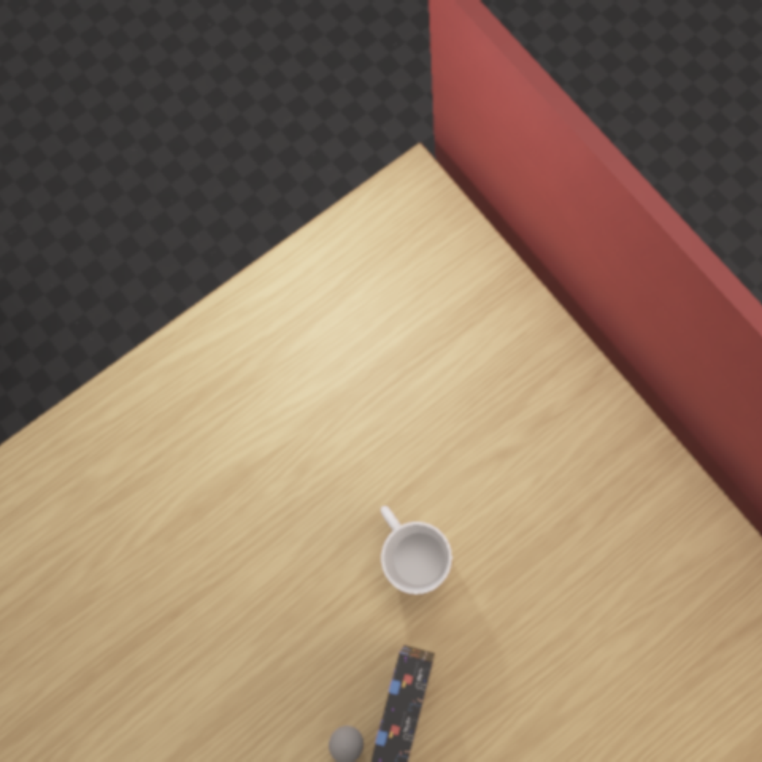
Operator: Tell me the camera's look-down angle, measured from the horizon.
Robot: roughly 76°
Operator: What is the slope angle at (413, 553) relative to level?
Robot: roughly 0°
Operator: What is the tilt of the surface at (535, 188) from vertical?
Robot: roughly 0°
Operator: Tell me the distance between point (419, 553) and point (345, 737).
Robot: roughly 220 mm
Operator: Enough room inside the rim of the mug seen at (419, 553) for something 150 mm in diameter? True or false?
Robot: false
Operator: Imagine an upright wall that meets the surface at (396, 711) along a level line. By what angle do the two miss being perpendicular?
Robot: roughly 0°
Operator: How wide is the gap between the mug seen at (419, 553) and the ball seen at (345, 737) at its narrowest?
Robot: roughly 166 mm
